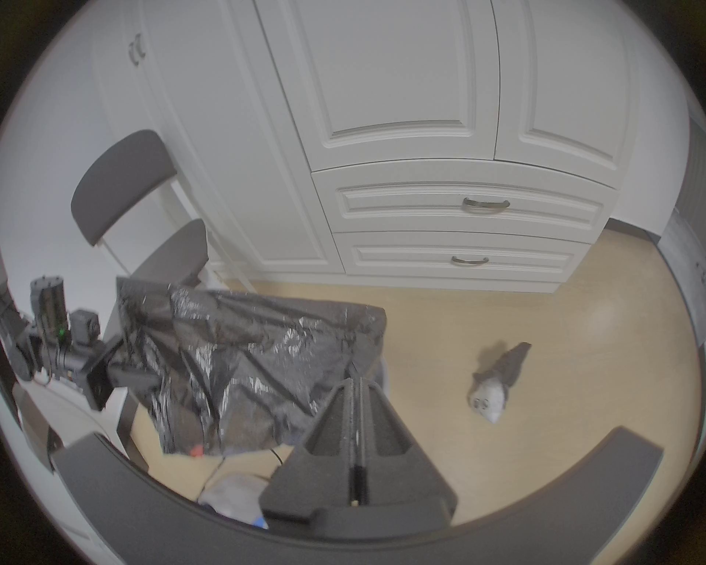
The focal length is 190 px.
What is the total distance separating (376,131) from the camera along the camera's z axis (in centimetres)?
30.9

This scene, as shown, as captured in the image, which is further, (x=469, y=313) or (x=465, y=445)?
(x=469, y=313)

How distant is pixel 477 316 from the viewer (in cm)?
55.1

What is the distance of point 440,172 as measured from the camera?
33.8 cm

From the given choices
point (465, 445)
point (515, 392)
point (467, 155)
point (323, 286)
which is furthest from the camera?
point (323, 286)

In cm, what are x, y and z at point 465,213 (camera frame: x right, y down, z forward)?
(26.6, -16.4, 39.5)

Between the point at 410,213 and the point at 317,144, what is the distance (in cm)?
26.5

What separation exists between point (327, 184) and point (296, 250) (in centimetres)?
28.2

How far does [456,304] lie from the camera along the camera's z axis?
1.954 ft

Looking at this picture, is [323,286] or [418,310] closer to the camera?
[418,310]

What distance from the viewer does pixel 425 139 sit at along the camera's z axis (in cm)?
29.8

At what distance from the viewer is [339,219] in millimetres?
497

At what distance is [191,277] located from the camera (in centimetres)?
28.0

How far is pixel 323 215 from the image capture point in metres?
0.498

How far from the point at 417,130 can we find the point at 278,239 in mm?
510

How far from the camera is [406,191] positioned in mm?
393

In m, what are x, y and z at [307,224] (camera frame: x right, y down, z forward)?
(-0.131, -0.170, 0.536)

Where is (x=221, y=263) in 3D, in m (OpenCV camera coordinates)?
(-0.644, -0.096, 0.825)

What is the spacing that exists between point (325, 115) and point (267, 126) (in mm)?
138

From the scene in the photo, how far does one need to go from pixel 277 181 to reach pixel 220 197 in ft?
0.791

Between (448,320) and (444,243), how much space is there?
251 millimetres

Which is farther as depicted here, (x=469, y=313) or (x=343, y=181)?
(x=469, y=313)

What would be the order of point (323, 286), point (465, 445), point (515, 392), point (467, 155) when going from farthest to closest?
point (323, 286) → point (515, 392) → point (465, 445) → point (467, 155)
